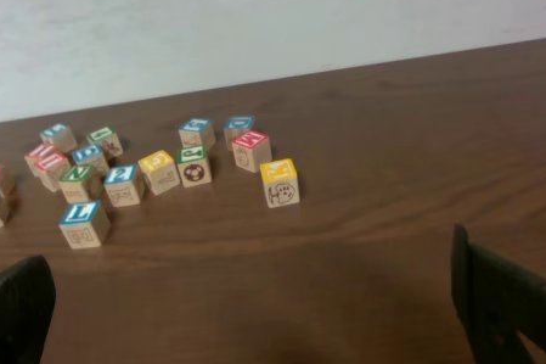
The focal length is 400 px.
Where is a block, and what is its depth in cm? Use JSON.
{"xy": [84, 224], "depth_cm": 34.5}
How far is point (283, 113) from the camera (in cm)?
51.9
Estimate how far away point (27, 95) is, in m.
0.634
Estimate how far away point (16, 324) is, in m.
0.078
